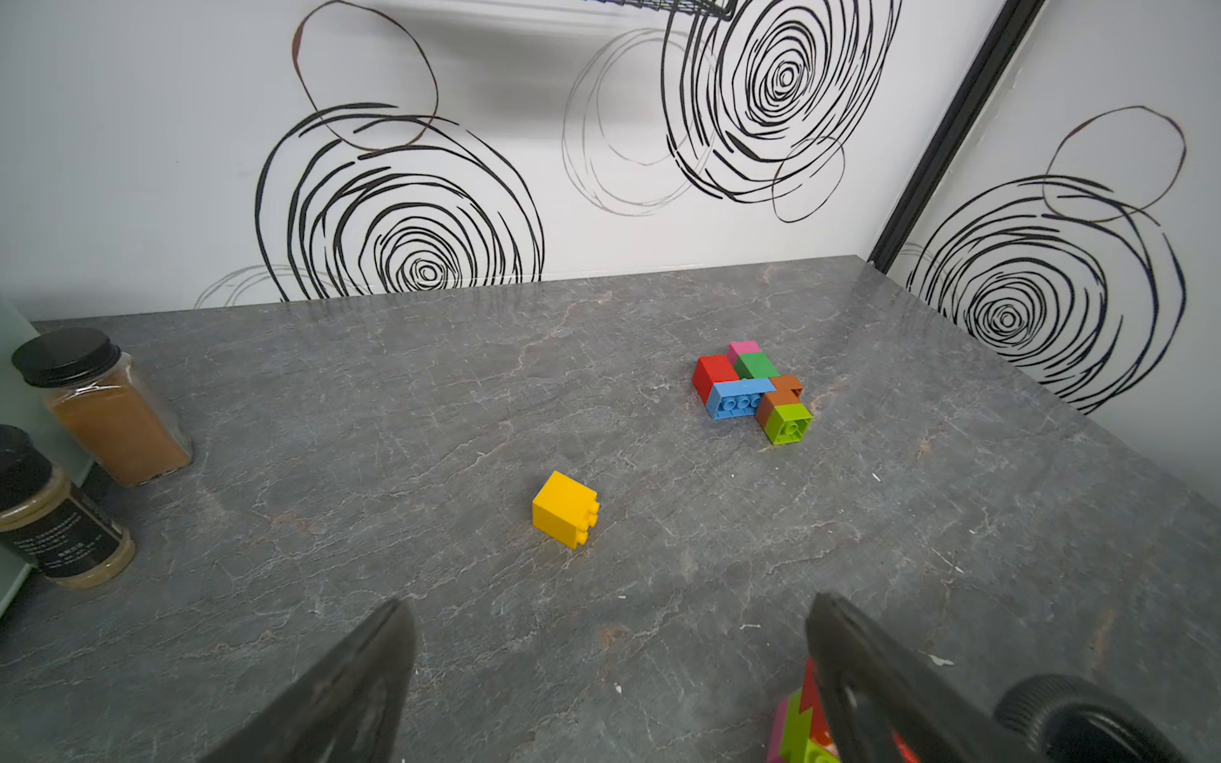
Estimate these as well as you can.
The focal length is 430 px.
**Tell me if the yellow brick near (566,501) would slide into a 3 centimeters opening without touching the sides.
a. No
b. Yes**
a. No

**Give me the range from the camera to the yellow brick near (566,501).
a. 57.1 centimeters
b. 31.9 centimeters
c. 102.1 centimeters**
b. 31.9 centimeters

